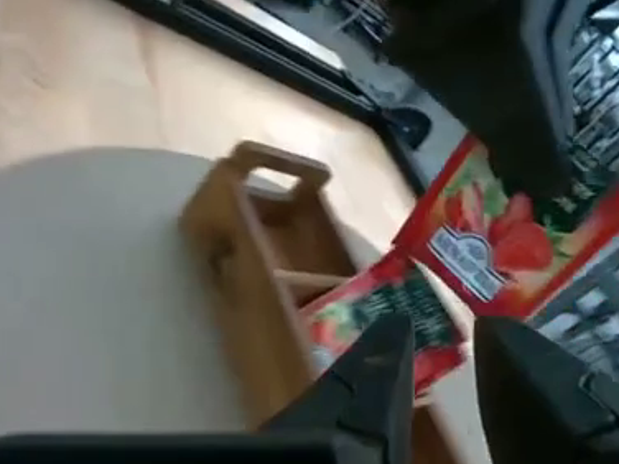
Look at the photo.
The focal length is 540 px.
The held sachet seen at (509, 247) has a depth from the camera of 19.7 cm.
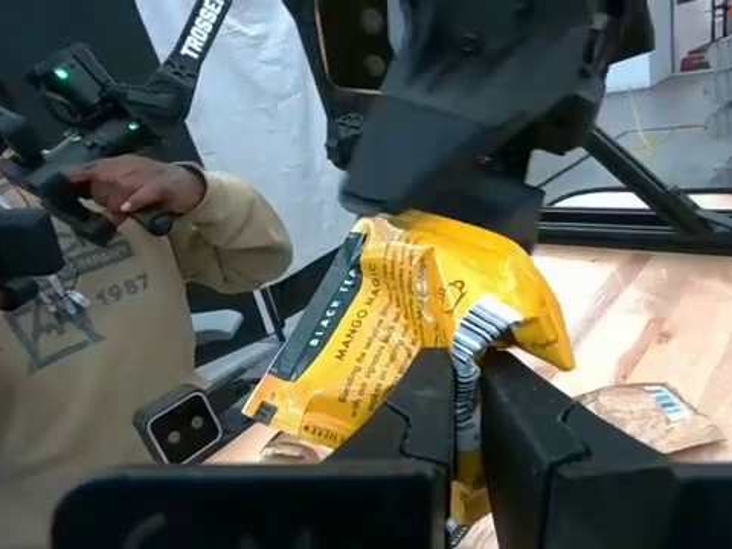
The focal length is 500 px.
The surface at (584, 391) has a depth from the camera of 32.4 cm.
